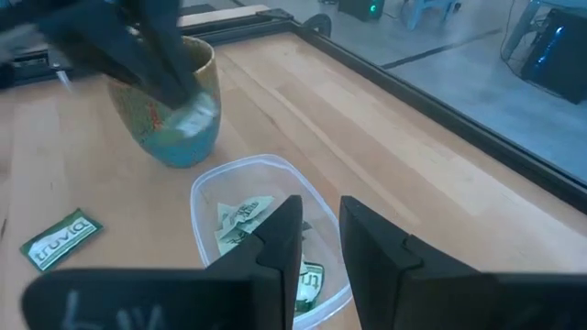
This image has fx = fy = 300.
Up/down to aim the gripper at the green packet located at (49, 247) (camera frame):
down
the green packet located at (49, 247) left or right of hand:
left
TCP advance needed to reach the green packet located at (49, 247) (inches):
4
